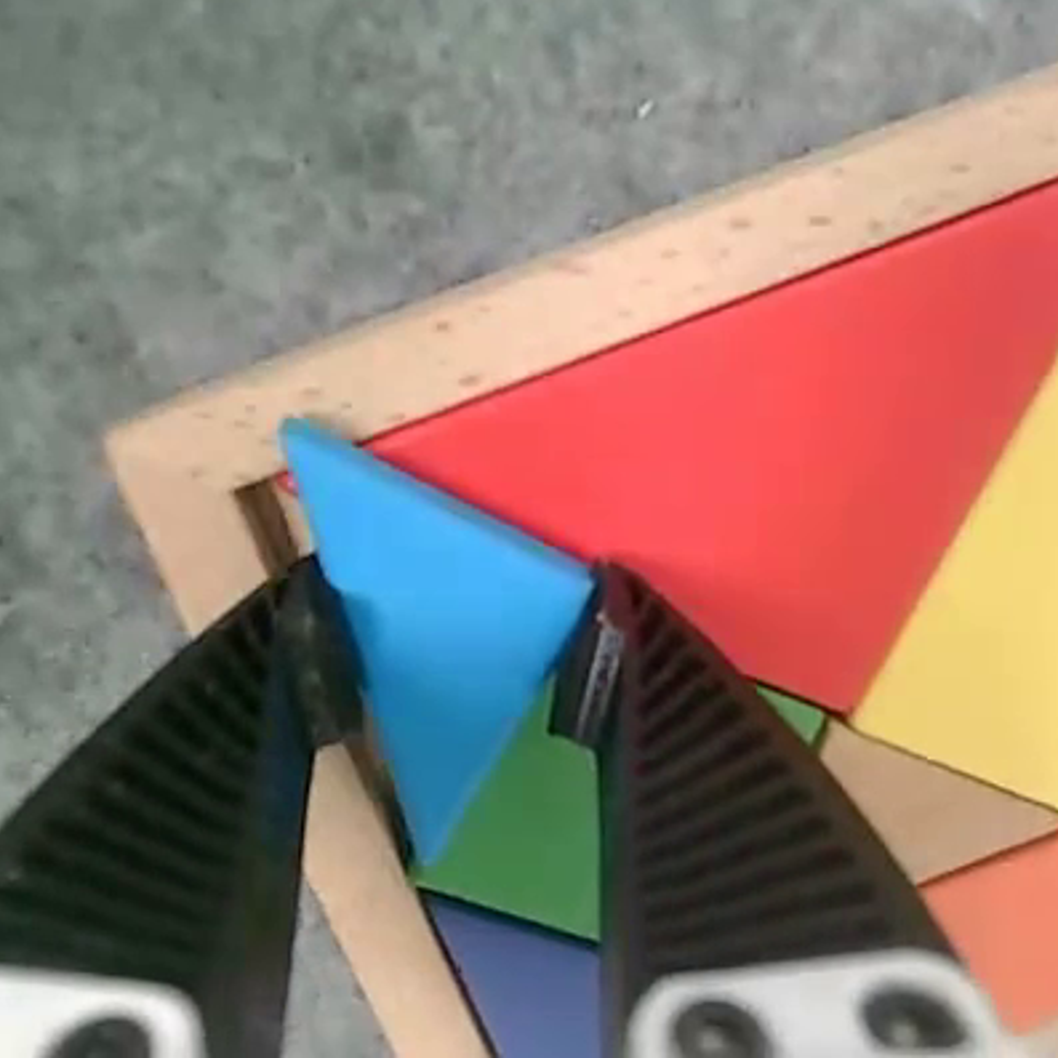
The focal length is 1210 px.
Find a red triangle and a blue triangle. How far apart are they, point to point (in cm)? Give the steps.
Red triangle: at (782, 457), depth ~ 13.5 cm
Blue triangle: at (462, 606), depth ~ 12.5 cm
Offset in the image plane ~ 3.8 cm
Depth offset = 13.5 - 12.5 = 1.0 cm
Distance = sqrt(offset in the image plane**2 + depth offset**2) = sqrt(3.8**2 + 1.0**2) = 3.9 cm
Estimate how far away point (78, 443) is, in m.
0.134
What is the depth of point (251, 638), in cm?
11.0
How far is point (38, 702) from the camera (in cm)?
13.6
